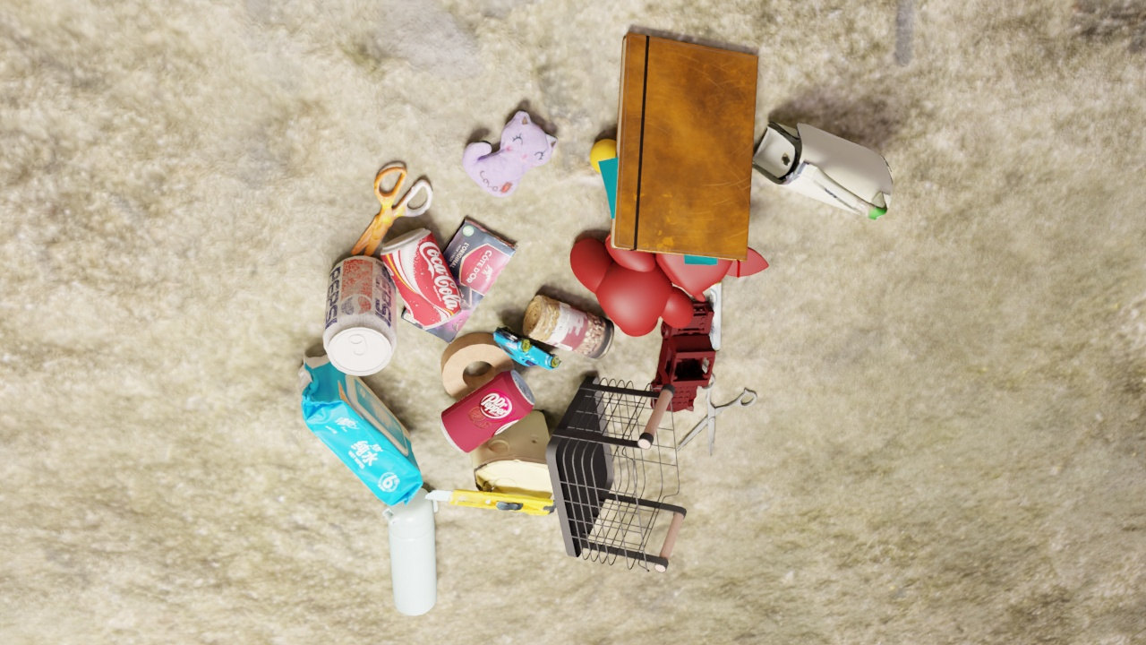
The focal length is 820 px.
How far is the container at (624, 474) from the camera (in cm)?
109.6
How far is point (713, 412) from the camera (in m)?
1.194
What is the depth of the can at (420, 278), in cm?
94.8
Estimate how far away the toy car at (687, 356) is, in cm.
111.4
